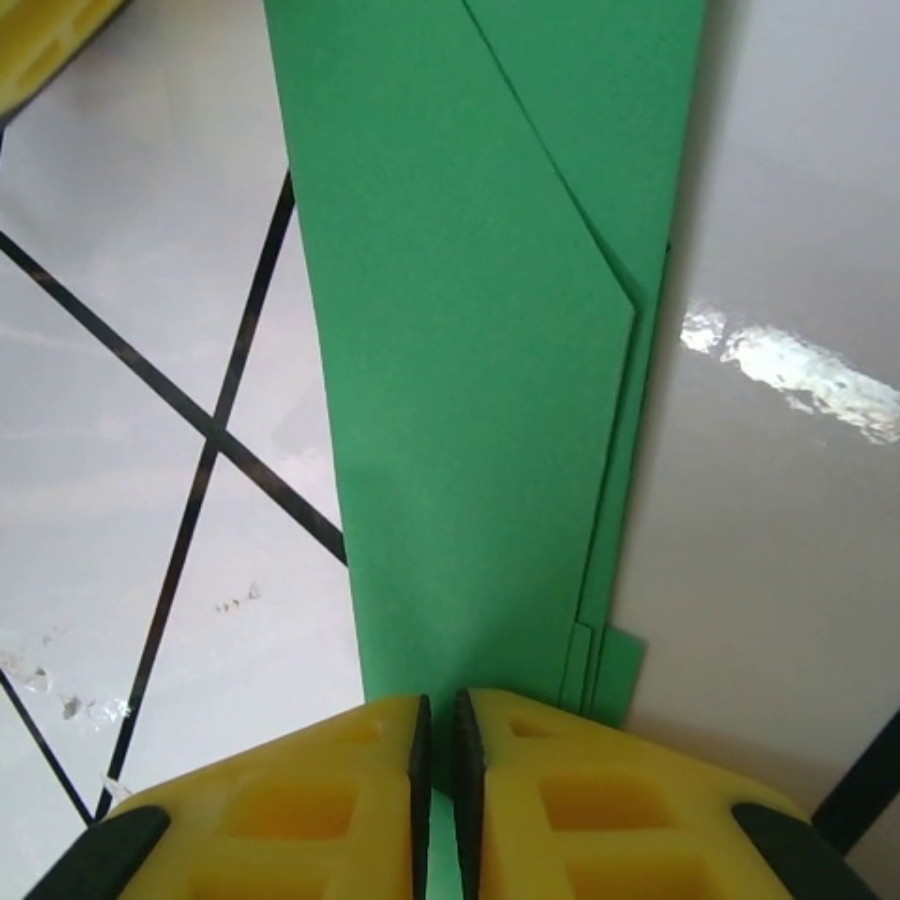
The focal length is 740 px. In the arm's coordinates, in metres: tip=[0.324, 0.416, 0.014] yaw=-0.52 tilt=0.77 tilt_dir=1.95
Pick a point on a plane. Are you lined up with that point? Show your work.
Plane: pixel (471, 374)
Spot straight below the gripper: (450, 730)
Offset right in the image ~ 0.006 m
Offset up in the image ~ 0.045 m
Image right, in the arm's axes = (cos(yaw), sin(yaw)) = (cos(-0.52), sin(-0.52)) = (0.868, -0.497)
Image up, in the arm's axes = (-sin(yaw), cos(yaw)) = (0.497, 0.868)
Move = offset right * image right + offset up * image up = 0.006 * (0.868, -0.497) + 0.045 * (0.497, 0.868) = (0.028, 0.036) m
New position = tip + move = (0.324, 0.416) + (0.028, 0.036) = (0.352, 0.452) m
Distance to move = sqrt(0.028**2 + 0.036**2) = 0.046 m
Lined up (within 0.02 m)? 0.046 >= 0.02, so no
